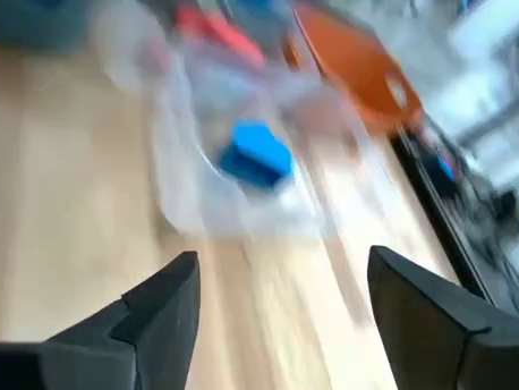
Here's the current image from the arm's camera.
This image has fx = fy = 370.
Question: How far is the blue block at x=255, y=153 in front of your fingers, counting only the gripper's forward direction?
Answer: 21.6 cm.

